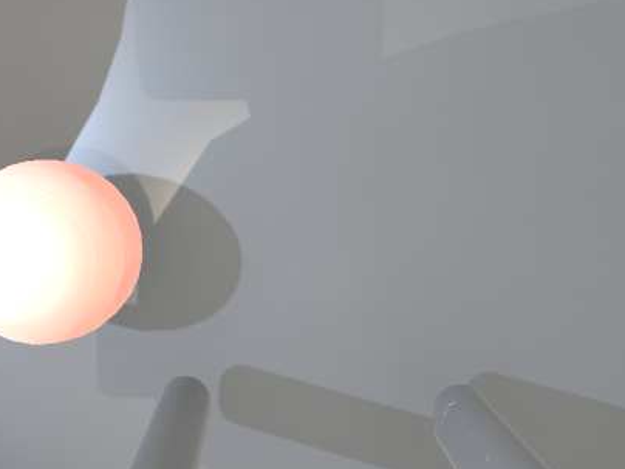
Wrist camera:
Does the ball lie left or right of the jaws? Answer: Left.
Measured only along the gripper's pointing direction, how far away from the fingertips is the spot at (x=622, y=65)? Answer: Still 0.7in.
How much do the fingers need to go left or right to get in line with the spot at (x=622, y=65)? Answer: My estimate is 3.3in right.
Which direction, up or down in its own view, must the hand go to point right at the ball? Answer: In the picture, up.
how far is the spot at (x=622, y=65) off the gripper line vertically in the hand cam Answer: 3.5in up in the wrist view.
